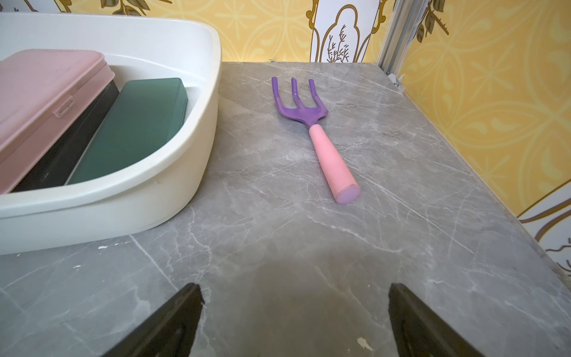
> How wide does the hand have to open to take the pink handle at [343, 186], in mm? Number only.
23
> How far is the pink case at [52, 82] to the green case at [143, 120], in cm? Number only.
8.3
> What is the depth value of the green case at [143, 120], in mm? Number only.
217
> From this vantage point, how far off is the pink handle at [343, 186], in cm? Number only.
19.1
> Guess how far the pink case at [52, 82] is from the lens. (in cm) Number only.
19.7
